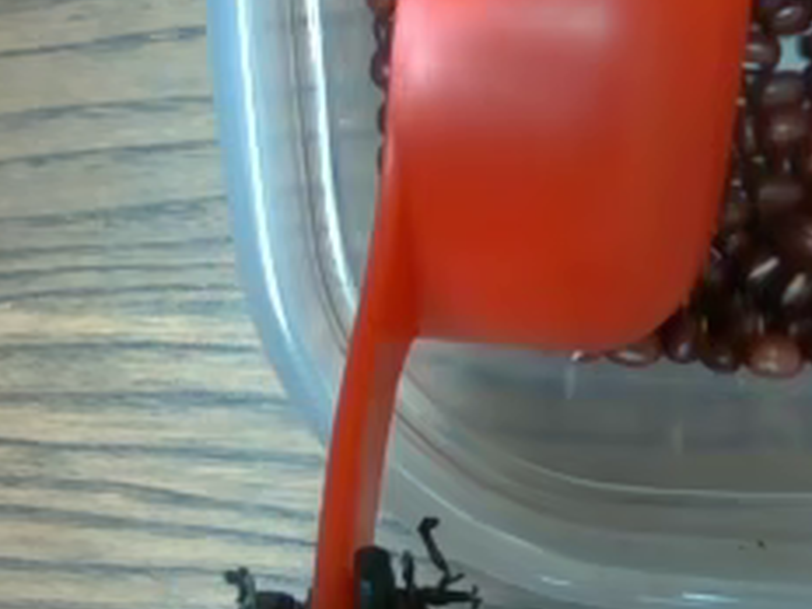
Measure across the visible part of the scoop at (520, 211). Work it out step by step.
Actual size ≈ 3.2 cm
Edges: (378, 190), (707, 239)
Size in pixels = sqrt((707 - 378)^2 + (239 - 190)^2) = 333 px
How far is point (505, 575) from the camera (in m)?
0.176
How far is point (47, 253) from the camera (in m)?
0.190
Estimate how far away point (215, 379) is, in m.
0.187
